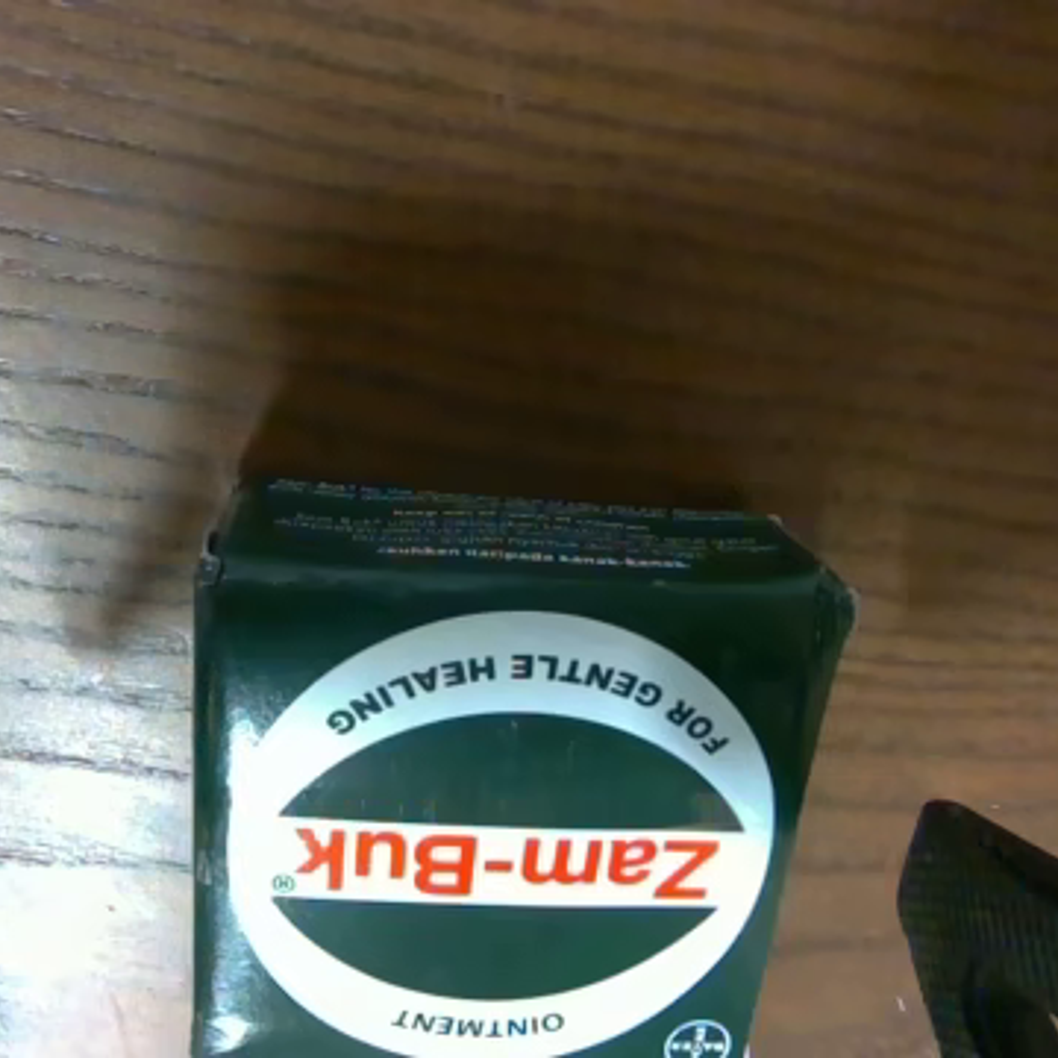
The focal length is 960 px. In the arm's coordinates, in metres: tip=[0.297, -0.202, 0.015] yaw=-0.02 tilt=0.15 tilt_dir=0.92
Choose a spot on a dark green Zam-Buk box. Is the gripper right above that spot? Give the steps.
Dark green Zam-Buk box: at (512, 677)
Where the gripper would land: (426, 868)
Offset right in the picture ≈ 0.009 m
Offset up in the picture ≈ 0.021 m
Picture right, in the arm's axes = (cos(yaw), sin(yaw)) = (cos(-0.02), sin(-0.02)) = (1.000, -0.020)
Picture up, in the arm's axes = (-sin(yaw), cos(yaw)) = (0.020, 1.000)
Move = offset right × picture right + offset up × picture up = 0.009 × (1.000, -0.020) + 0.021 × (0.020, 1.000) = (0.009, 0.021) m
Target = tip + move = (0.297, -0.202) + (0.009, 0.021) = (0.306, -0.181) m
Distance to move = √(0.009² + 0.021²) = 0.023 m
Lined up (within 0.02 m)? 0.023 ≥ 0.02, so no
